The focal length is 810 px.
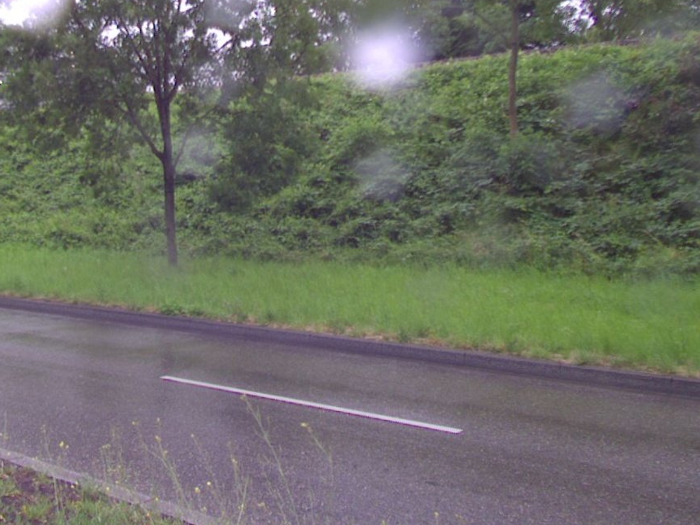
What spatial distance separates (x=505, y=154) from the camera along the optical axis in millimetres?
19627

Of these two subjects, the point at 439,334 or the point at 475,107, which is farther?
the point at 475,107

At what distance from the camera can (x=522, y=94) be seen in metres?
23.4

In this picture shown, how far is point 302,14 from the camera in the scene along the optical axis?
1582 centimetres

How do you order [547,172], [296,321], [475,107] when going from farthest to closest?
[475,107] > [547,172] > [296,321]

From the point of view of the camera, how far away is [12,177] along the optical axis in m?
30.0

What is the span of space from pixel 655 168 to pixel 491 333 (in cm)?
987

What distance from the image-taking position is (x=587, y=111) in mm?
21603

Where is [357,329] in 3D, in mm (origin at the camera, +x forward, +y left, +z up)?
(10958, -58, -838)

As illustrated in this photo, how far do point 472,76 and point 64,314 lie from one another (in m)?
16.8

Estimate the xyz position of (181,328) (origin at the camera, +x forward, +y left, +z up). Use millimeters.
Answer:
(11600, 2404, -941)

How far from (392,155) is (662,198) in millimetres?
6674

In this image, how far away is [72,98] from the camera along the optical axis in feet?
51.9

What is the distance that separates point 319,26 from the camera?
16435 mm

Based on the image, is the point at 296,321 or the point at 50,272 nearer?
the point at 296,321

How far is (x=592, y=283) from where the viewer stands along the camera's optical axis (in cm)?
1507

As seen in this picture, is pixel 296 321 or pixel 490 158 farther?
pixel 490 158

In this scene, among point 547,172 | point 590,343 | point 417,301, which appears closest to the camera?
point 590,343

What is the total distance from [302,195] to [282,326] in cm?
1060

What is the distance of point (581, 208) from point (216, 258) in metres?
8.00

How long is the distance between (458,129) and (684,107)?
18.6ft

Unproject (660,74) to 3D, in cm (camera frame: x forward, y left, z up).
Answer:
(2125, -723, 443)

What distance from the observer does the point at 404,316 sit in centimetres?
1090
